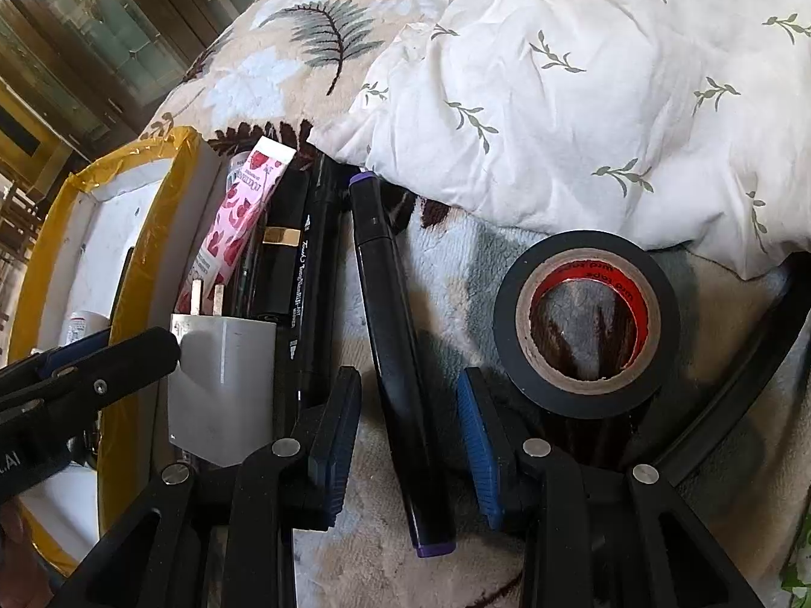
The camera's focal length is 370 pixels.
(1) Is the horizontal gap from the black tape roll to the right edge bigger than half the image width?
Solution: no
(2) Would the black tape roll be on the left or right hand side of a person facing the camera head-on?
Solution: left
